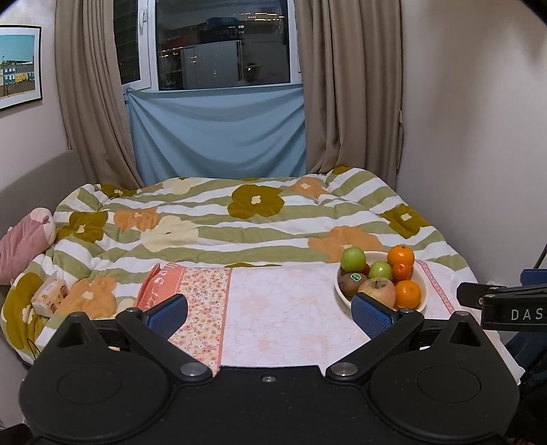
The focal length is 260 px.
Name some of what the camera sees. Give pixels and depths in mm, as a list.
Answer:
- fruit bowl (422, 297): 428 mm

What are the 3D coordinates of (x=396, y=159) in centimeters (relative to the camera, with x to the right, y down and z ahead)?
(82.8, -50.9, 146.4)

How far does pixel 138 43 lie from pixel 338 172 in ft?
5.017

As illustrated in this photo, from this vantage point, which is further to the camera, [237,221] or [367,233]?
[237,221]

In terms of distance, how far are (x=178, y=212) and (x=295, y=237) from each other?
0.560 meters

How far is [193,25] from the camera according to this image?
1145 millimetres

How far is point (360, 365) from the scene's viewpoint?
0.204 feet

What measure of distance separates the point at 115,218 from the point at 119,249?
175mm

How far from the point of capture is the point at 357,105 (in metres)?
1.238

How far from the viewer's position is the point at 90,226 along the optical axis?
0.950 meters

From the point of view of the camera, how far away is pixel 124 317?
0.087 metres

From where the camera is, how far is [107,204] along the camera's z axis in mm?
1160

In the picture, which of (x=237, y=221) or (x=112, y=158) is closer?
(x=237, y=221)

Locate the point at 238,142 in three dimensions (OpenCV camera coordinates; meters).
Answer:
(-0.203, -0.617, 1.564)

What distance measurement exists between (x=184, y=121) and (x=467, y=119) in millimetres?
1594

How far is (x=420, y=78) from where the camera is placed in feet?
3.397

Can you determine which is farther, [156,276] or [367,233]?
[367,233]

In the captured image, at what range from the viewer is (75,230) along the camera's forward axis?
0.926m
